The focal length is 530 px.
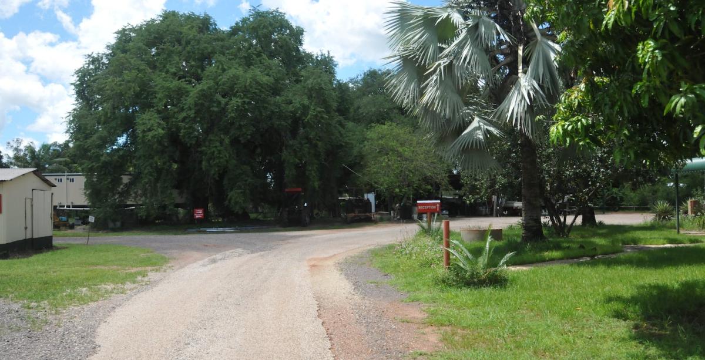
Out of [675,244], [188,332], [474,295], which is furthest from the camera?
[675,244]

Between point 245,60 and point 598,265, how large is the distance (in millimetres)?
27333

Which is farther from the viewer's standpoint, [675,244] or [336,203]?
[336,203]

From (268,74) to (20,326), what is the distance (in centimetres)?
2696

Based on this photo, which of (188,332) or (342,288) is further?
(342,288)

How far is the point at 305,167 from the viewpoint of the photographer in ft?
107

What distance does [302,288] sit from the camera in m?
10.3

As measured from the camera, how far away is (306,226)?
32750mm

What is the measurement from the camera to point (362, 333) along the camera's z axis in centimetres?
680

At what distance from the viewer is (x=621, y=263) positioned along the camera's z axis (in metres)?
11.0

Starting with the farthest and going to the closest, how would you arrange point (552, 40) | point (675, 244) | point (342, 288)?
point (675, 244)
point (552, 40)
point (342, 288)

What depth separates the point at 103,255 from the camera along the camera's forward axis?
664 inches

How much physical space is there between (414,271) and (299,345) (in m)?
5.92

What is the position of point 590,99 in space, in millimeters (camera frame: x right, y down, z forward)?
(2649, -895, 5934)

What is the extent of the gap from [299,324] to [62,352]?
9.28 feet

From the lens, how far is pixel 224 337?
6.57 m

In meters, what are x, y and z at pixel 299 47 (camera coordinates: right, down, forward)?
(-3.81, -9.53, 38.28)

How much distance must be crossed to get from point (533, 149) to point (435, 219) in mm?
4933

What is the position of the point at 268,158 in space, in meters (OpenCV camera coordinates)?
(-5.56, -1.39, 35.16)

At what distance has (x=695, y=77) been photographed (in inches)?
208

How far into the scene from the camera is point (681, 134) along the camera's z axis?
16.6 ft

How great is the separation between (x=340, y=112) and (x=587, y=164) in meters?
24.7

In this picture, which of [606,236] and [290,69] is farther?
[290,69]
